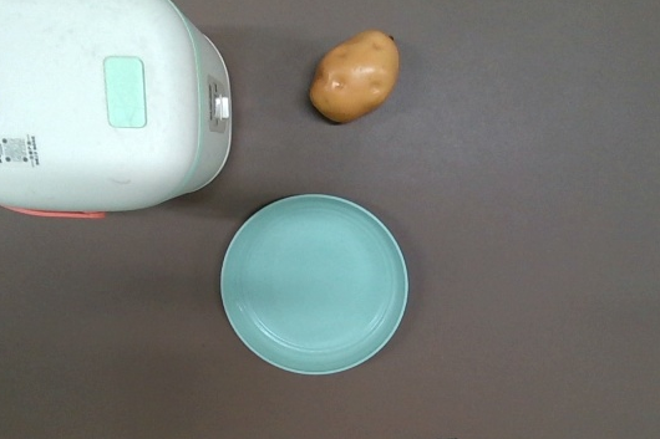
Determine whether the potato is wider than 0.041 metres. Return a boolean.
true
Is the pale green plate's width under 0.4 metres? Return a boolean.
true
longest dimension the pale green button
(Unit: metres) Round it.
0.04 metres
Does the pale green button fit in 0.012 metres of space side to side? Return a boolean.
false
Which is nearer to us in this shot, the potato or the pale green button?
the pale green button
